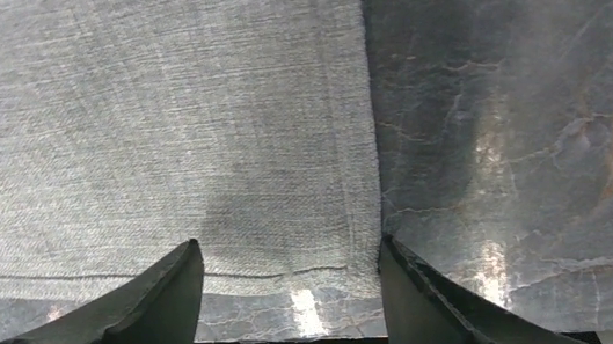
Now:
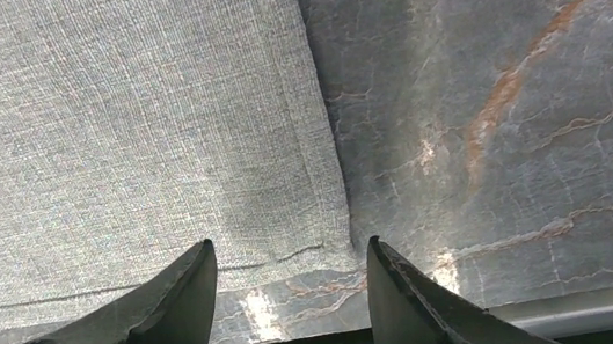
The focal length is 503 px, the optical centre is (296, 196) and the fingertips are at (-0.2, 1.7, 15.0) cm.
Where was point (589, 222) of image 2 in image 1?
out of view
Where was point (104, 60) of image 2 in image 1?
[136, 37]
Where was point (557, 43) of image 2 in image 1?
out of view
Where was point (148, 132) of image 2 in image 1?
[178, 117]
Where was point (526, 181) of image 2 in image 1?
out of view
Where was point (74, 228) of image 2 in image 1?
[87, 209]
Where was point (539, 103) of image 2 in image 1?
out of view
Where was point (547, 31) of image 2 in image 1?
out of view
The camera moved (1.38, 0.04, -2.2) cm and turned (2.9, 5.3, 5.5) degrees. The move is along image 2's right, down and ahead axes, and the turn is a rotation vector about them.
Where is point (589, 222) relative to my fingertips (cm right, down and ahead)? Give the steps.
In image 1: out of view, so can't triangulate
Estimated depth ≈ 16.3 cm
Right of the camera = (x - centre x) · depth / focal length = (589 - 296) · 16.3 / 503 = 9.5 cm
Down from the camera = (y - centre y) · depth / focal length = (222 - 196) · 16.3 / 503 = 0.8 cm
From the fingertips = (right, down, depth) - fingertips = (9.5, 0.8, 16.3) - (-0.2, 1.7, 15.0) = (9.7, -0.9, 1.3) cm
Between the fingers? no
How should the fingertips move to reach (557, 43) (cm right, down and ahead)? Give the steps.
In image 1: out of view, so can't triangulate
Estimated depth ≈ 13.6 cm
Right of the camera = (x - centre x) · depth / focal length = (557 - 296) · 13.6 / 503 = 7.1 cm
Down from the camera = (y - centre y) · depth / focal length = (43 - 196) · 13.6 / 503 = -4.1 cm
From the fingertips = (right, down, depth) - fingertips = (7.1, -4.1, 13.6) - (-0.2, 1.7, 15.0) = (7.3, -5.8, -1.4) cm
Between the fingers? no
